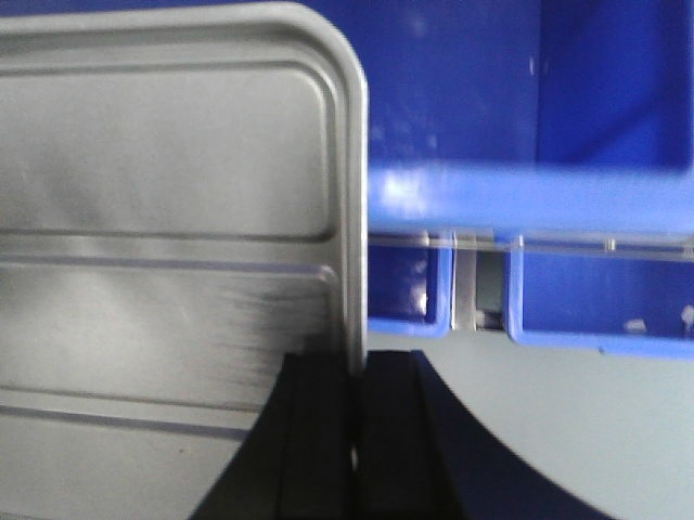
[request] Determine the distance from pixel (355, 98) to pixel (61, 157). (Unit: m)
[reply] About 0.066 m
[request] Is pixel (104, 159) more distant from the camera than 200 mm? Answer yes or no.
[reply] No
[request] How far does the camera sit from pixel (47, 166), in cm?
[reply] About 11.9 cm
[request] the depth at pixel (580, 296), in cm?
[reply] About 70.7 cm
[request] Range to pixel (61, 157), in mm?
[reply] About 118 mm
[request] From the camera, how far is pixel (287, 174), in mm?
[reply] About 112 mm
